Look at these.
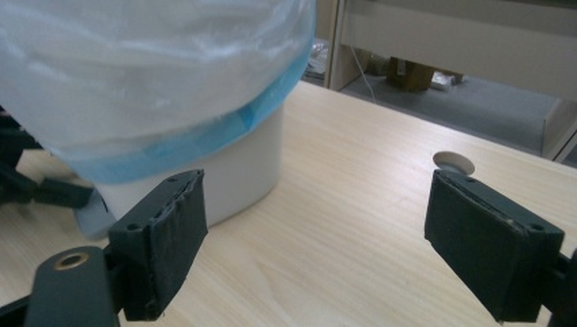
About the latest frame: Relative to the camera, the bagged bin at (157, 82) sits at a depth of 17 centimeters.
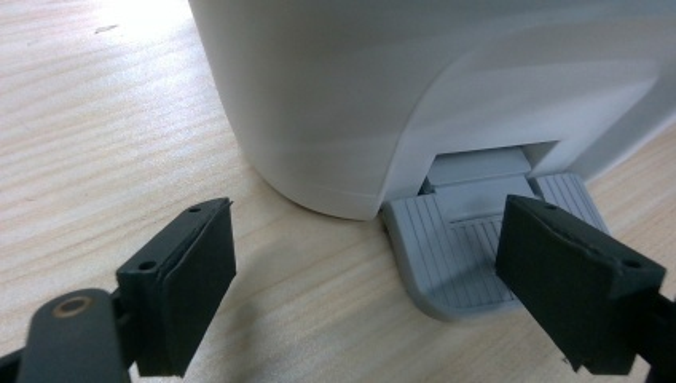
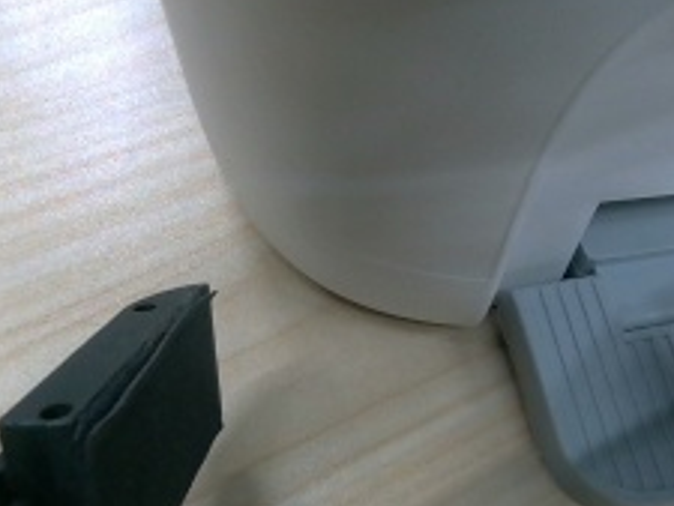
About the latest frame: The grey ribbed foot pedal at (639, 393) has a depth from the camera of 10 centimeters.
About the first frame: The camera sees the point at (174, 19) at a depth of 15 centimeters.
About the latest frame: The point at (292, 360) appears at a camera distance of 12 centimeters.
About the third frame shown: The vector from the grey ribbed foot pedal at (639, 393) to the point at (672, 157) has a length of 4 centimeters.
